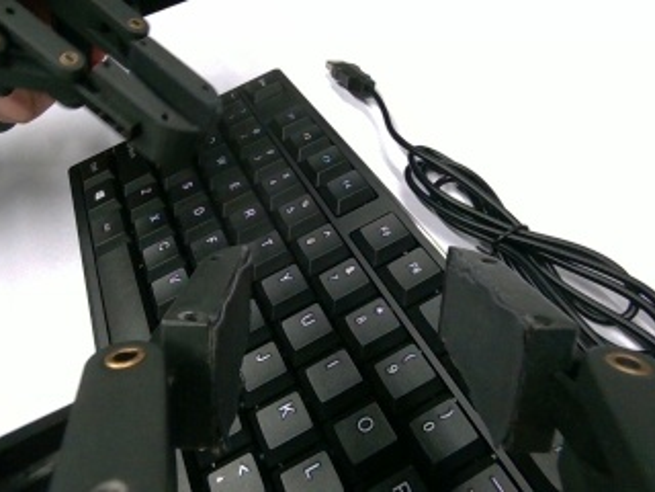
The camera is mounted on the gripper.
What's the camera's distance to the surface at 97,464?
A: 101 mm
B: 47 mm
B
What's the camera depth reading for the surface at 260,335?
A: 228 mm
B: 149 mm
B
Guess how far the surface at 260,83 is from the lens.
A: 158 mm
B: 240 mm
B
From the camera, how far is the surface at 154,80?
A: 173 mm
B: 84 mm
A
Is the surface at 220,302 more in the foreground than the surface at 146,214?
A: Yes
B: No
A
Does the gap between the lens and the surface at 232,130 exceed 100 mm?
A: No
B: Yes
B
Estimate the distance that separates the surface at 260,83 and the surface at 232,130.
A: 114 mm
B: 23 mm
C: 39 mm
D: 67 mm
C
